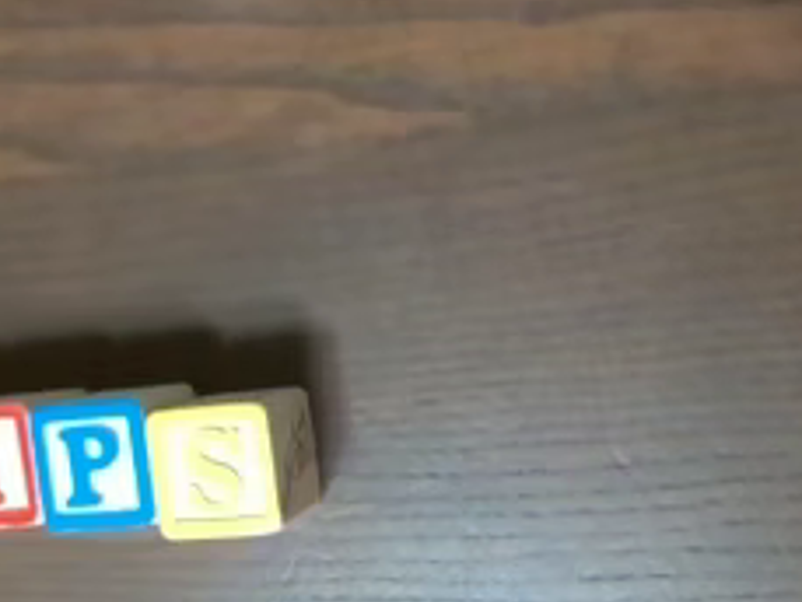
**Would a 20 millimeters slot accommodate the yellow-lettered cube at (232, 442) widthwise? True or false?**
False.

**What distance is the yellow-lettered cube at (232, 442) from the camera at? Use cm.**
25.7

